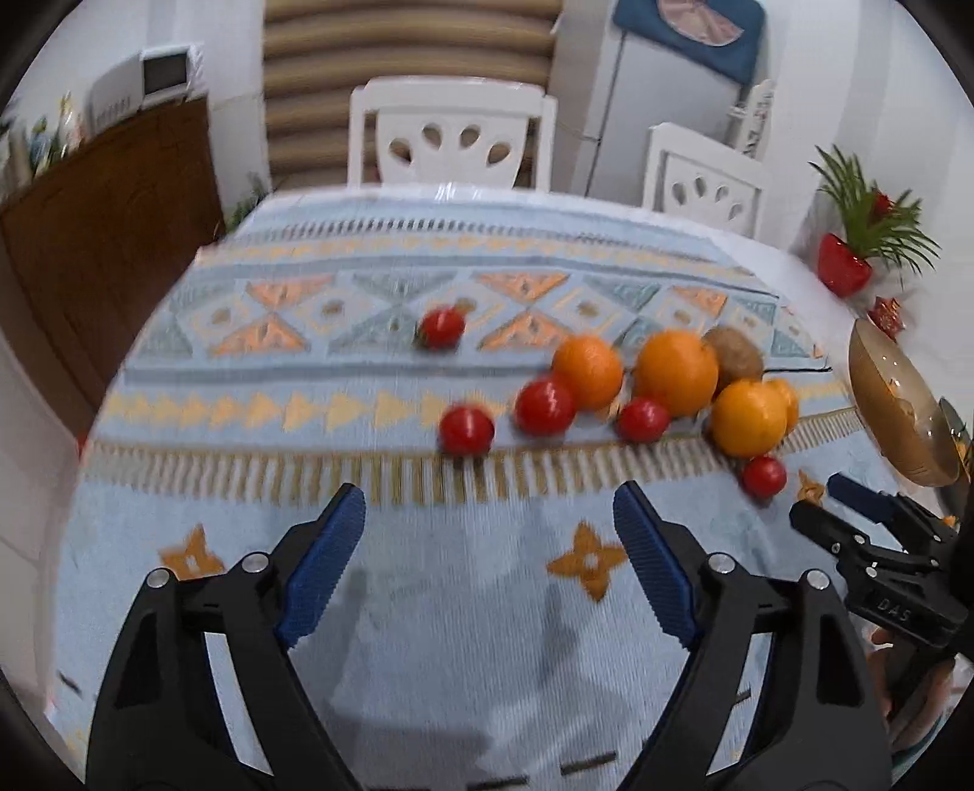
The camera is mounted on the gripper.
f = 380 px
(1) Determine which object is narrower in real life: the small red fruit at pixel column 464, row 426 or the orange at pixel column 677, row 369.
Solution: the small red fruit
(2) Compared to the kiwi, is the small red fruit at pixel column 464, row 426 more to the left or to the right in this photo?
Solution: left
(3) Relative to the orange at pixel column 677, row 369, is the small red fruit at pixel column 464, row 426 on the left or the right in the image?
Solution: left
